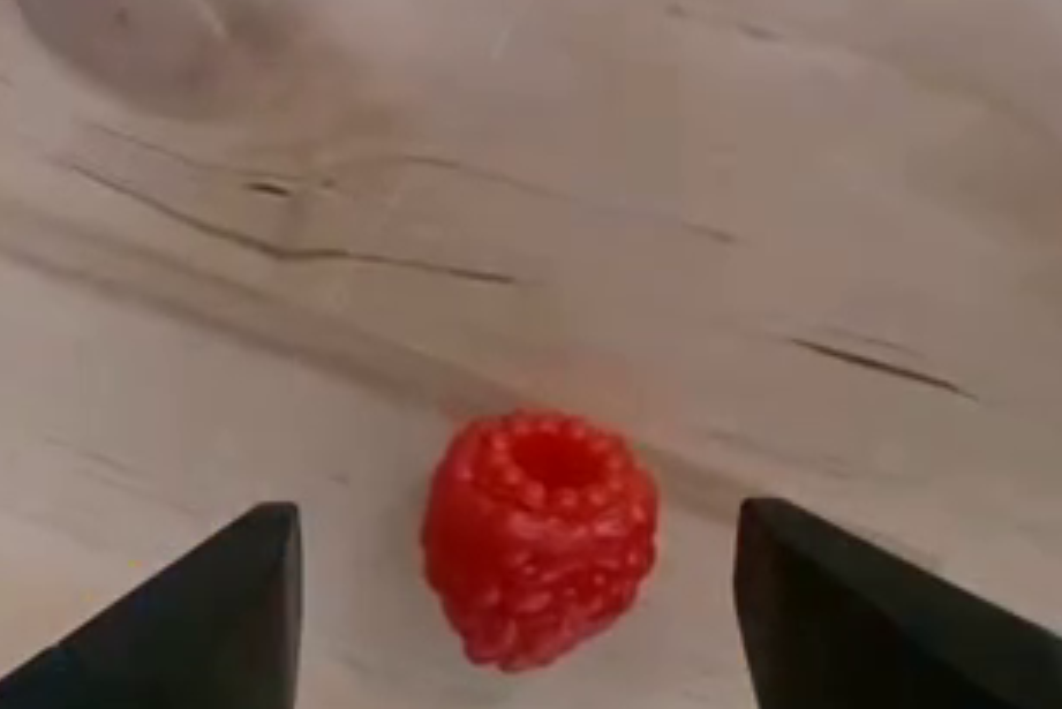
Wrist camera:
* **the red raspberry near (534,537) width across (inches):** 0.9
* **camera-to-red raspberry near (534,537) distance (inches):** 4.2
